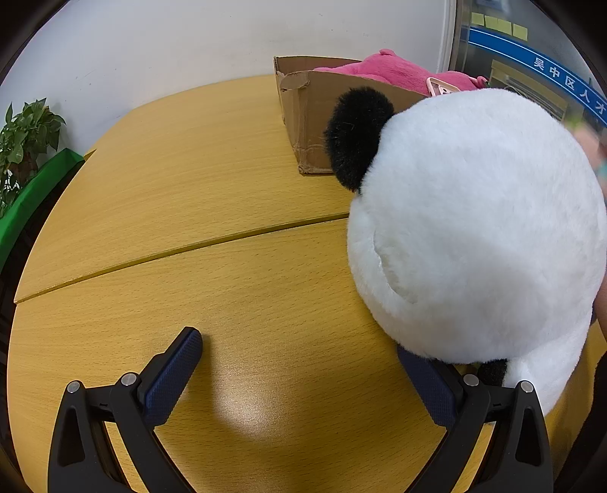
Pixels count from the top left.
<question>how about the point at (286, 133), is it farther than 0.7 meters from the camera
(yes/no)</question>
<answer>No</answer>
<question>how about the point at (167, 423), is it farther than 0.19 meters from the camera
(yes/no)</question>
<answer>No</answer>
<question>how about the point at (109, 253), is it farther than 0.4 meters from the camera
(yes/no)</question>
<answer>No</answer>
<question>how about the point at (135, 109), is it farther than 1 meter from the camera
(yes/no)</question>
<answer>No</answer>
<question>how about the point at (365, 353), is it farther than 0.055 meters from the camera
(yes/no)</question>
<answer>Yes</answer>
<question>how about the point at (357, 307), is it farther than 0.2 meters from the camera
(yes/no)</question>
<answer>No</answer>
